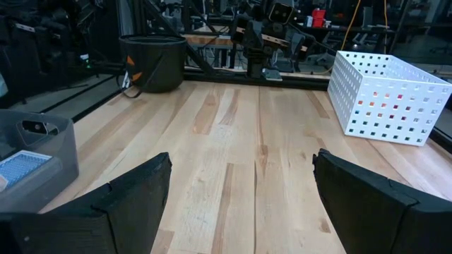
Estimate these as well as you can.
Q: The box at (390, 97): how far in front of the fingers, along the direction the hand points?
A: 307 mm.
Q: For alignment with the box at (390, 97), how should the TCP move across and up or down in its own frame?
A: 286 mm right and 41 mm down.
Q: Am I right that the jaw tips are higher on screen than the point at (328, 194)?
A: Yes.
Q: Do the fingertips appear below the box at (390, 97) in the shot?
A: Yes.
